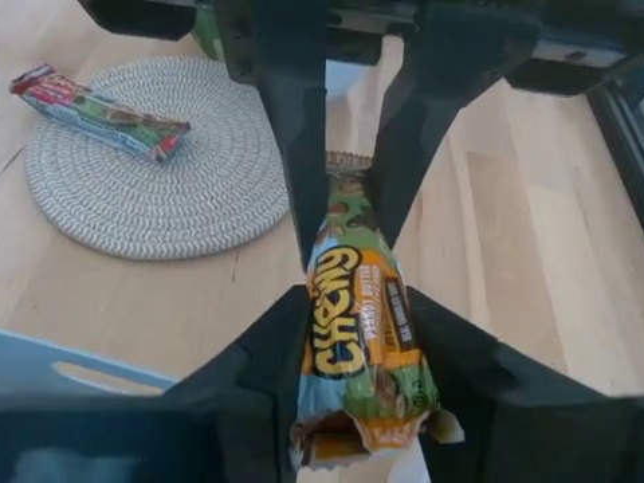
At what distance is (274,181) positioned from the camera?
0.308 meters

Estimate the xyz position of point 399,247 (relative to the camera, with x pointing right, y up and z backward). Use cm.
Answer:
(5.3, -0.4, -30.5)

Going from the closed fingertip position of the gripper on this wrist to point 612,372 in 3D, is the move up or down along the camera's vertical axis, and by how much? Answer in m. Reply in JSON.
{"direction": "down", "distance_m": 0.065}

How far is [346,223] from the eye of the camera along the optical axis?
4.49 inches

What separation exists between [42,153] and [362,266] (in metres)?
0.283

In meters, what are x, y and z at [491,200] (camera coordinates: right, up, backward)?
(0.134, 0.032, -0.346)

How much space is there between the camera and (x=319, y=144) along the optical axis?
0.126 metres

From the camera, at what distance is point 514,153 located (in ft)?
1.264

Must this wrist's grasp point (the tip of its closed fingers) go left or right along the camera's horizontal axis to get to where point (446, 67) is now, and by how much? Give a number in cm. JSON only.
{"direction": "right", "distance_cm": 2.7}

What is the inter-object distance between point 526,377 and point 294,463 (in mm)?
45

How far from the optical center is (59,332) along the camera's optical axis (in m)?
0.232

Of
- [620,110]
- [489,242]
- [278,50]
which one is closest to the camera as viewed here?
[278,50]

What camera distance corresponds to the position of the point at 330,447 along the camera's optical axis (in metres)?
0.080

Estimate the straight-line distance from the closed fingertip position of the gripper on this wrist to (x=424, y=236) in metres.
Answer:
0.216

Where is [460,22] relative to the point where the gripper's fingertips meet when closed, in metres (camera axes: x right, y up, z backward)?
(0.029, 0.079, -0.010)

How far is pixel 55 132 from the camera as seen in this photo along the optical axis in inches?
11.85

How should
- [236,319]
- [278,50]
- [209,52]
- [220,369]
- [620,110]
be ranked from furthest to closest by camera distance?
[620,110] → [209,52] → [236,319] → [278,50] → [220,369]

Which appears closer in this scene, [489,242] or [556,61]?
[556,61]

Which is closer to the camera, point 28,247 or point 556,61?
point 556,61

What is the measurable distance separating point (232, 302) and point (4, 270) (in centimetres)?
13.2

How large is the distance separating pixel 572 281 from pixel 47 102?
388 millimetres

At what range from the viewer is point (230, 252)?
10.98 inches

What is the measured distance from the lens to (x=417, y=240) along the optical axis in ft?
1.019

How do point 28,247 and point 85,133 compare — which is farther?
point 85,133

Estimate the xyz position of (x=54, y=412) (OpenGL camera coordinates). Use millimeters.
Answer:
(-21, -14, -34)

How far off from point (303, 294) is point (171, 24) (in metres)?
0.129
